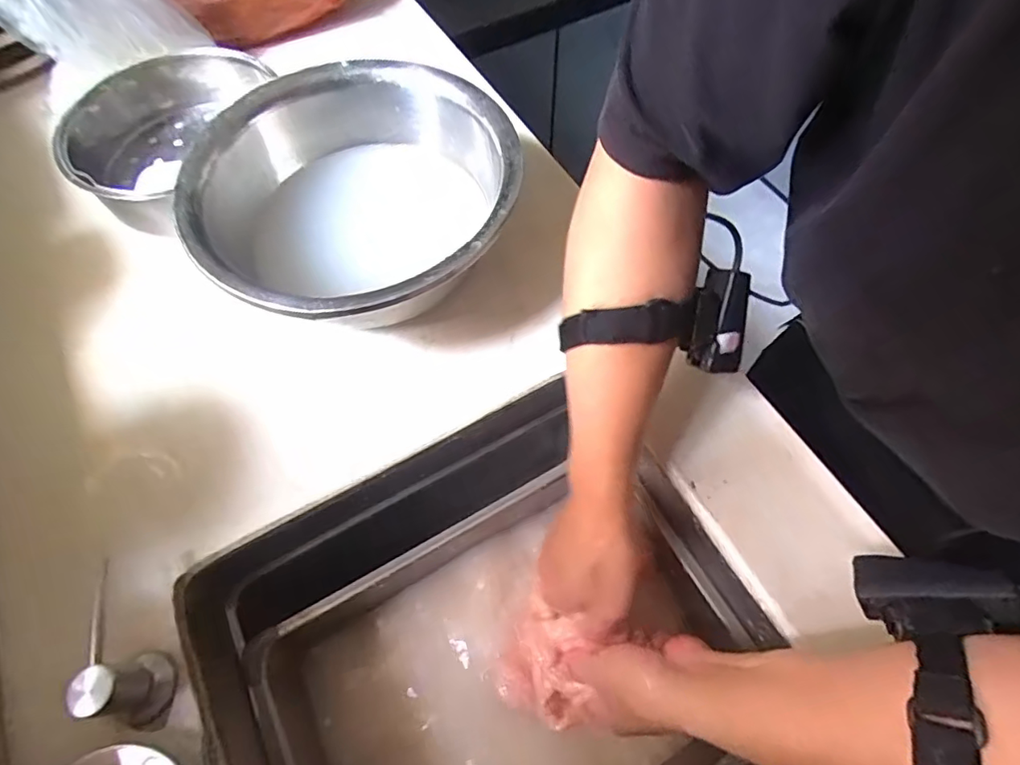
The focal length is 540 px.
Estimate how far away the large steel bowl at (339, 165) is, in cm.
47.5
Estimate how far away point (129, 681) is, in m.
0.33
